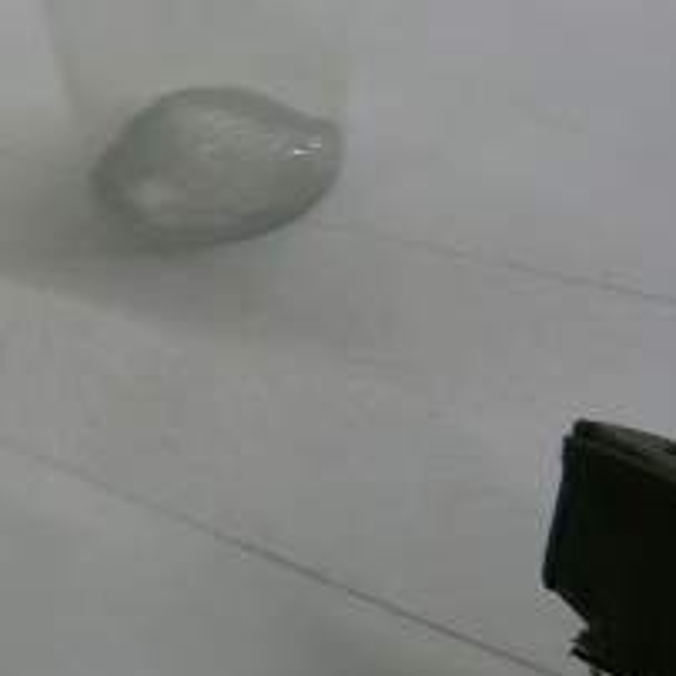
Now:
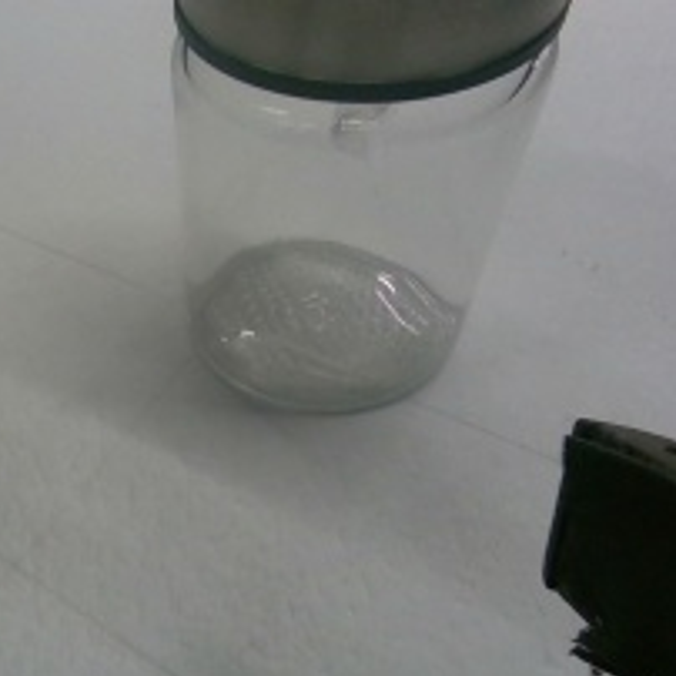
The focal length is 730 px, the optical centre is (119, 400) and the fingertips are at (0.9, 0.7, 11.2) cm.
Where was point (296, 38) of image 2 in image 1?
out of view
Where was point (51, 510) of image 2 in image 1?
out of view
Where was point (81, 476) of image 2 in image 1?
out of view
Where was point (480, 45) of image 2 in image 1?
out of view
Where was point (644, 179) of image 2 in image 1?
out of view
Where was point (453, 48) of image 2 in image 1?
out of view
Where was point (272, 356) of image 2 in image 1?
[171, 200]
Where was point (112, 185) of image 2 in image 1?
[11, 81]
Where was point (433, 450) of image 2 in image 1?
[324, 257]
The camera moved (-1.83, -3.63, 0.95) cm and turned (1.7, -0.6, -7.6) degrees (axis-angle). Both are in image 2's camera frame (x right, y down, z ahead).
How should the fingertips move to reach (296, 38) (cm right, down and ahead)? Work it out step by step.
In image 1: out of view, so can't triangulate
Depth: about 12.2 cm
Right of the camera = (x - centre x) * depth / focal length = (296 - 119) * 12.2 / 730 = 3.0 cm
Down from the camera = (y - centre y) * depth / focal length = (38 - 400) * 12.2 / 730 = -6.0 cm
From the fingertips = (right, down, depth) - fingertips = (3.0, -6.0, 12.2) - (0.9, 0.7, 11.2) = (2.1, -6.7, 1.0) cm
Is that point where the fingertips would close? no
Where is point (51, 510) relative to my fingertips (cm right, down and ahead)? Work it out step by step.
In image 1: out of view, so can't triangulate
Depth: about 18.1 cm
Right of the camera = (x - centre x) * depth / focal length = (51 - 119) * 18.1 / 730 = -1.7 cm
Down from the camera = (y - centre y) * depth / focal length = (510 - 400) * 18.1 / 730 = 2.7 cm
From the fingertips = (right, down, depth) - fingertips = (-1.7, 2.7, 18.1) - (0.9, 0.7, 11.2) = (-2.6, 2.0, 6.9) cm
Is that point where the fingertips would close? no
